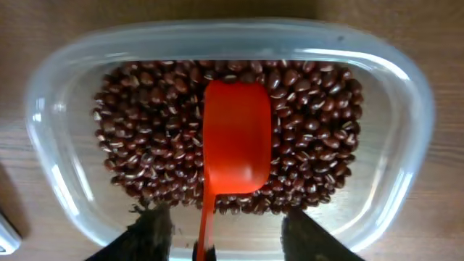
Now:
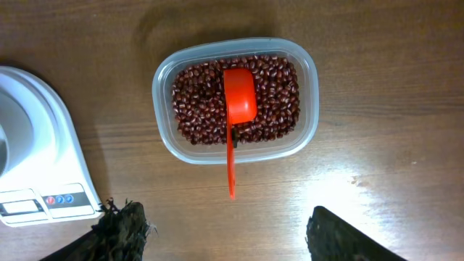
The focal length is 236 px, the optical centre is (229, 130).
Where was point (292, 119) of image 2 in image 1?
[332, 187]
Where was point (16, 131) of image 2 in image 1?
out of view
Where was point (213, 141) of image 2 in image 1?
[180, 201]
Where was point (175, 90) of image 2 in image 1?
[102, 112]
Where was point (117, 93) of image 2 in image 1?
[12, 80]
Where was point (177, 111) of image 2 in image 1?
[109, 151]
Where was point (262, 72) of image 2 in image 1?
[291, 97]
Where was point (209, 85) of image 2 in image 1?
[173, 110]
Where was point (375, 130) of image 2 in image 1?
[446, 184]
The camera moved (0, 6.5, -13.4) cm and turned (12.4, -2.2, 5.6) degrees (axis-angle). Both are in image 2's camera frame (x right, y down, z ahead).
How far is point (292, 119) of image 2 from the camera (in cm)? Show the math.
Same point in image 1: (332, 187)
Lens distortion: small
Without the rotation = (332, 187) rotated by (-12.4, 2.2, -5.6) degrees = (360, 234)
Parallax in y = 234 - 119 = 115 px
Pixels from centre = 234 - 130 = 104 px
Depth = (focal length * move down - pixels from centre * move ahead) / parallax = (236 * 6.5 - 104 * (-13.4)) / 115 = (1534 - (-1393.6)) / 115 = 2927.6 / 115 = 25.5 cm
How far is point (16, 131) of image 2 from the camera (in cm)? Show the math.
Same point in image 1: out of view, so can't triangulate
Depth ~ 25.3 cm
